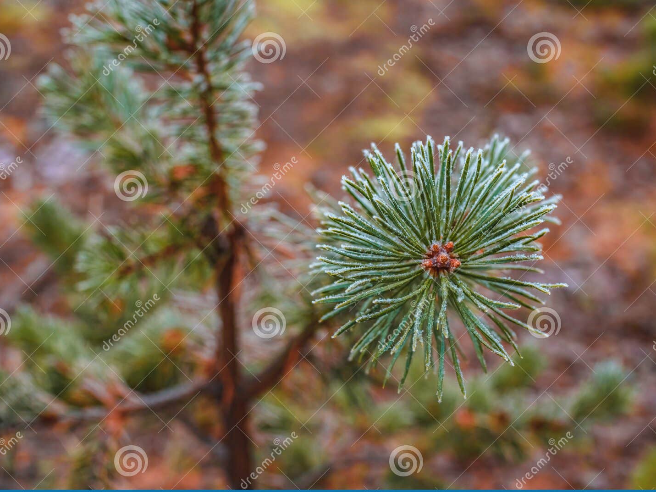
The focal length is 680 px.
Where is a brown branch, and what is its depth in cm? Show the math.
Location: (132, 404)
Edges: (14, 423), (220, 386)
Span in the image = √((220 - 14)² + (423 - 386)²) = 209 px
Real span ≈ 12.0 cm
Distance = focal length × real span / span in the image = 680 × 12.0 / 209 = 39.0 cm
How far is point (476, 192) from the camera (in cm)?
26.1
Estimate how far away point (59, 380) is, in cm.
43.2
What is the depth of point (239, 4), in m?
0.315
